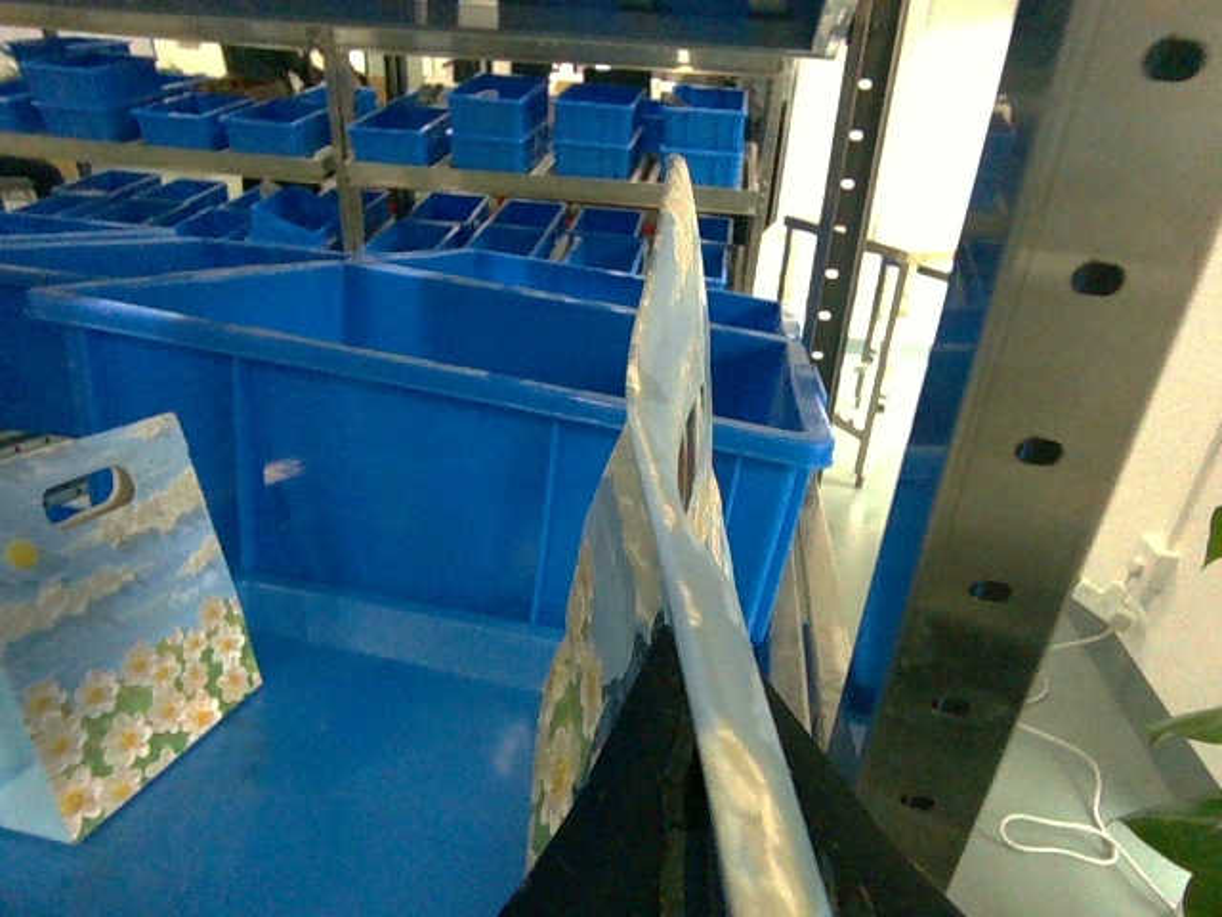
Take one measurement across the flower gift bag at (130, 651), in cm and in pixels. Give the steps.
Actual size ≈ 16.3 cm
Endpoints: (130, 426), (130, 797)
Size in the image = 797 − 426 = 371 px
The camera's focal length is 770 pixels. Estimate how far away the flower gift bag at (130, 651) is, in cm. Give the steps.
Distance from the camera = focal length × actual size / size in the image = 770 × 16.3 / 371 = 33.8 cm
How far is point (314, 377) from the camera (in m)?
0.42
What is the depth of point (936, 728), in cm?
27.0
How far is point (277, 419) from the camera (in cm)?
43.7
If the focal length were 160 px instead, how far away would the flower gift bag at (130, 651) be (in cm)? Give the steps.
Distance from the camera = focal length × actual size / size in the image = 160 × 16.3 / 371 = 7.0 cm
